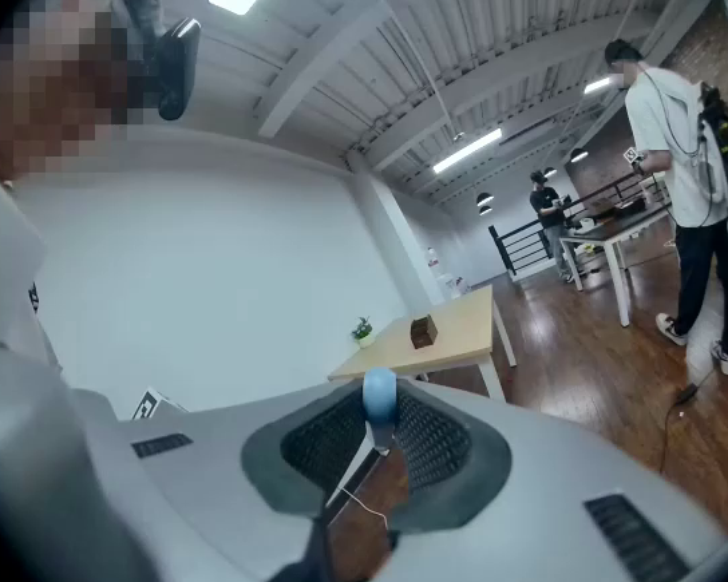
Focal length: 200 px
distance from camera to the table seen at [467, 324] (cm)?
92.0
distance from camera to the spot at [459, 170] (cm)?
381.6
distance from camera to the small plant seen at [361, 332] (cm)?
149.9
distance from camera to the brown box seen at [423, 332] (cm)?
94.8
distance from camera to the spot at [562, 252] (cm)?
181.4
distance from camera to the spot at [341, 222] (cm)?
192.3
